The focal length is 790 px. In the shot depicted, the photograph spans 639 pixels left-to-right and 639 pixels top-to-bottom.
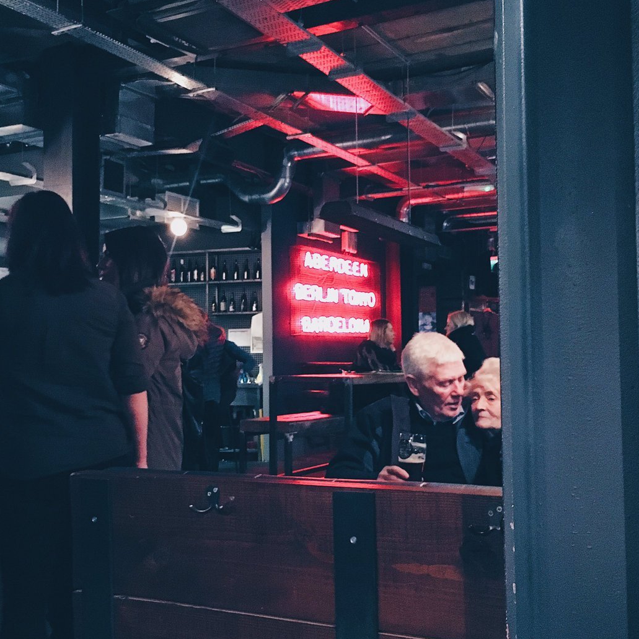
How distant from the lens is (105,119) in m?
5.61

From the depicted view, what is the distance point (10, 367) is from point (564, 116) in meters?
1.65

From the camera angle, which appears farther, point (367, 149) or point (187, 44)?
point (367, 149)

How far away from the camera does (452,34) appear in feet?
19.1

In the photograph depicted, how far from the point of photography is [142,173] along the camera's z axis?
27.7ft

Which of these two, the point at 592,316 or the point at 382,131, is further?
the point at 382,131

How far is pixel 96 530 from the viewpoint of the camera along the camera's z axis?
180 cm

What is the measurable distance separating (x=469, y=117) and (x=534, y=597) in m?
6.35

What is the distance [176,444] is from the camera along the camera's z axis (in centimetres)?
304

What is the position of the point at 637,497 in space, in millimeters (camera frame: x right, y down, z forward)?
(462, 259, 1159)

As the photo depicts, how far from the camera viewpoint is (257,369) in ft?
26.3

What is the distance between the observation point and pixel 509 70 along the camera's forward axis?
1.21 meters

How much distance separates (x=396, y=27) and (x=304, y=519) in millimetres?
4813

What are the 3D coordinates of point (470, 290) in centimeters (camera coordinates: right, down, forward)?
(239, -46, 1262)

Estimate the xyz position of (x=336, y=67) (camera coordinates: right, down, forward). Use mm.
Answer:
(105, -1587, 4994)

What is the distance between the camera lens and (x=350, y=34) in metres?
5.76

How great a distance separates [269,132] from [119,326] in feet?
20.5

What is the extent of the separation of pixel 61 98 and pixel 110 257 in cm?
286

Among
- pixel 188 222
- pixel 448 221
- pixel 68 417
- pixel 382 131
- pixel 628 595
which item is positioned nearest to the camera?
pixel 628 595

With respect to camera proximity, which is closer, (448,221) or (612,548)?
(612,548)

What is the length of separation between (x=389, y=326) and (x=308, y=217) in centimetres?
229

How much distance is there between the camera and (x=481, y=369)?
2.53 m

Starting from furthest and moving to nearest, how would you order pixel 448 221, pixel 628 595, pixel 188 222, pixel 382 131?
pixel 448 221
pixel 188 222
pixel 382 131
pixel 628 595
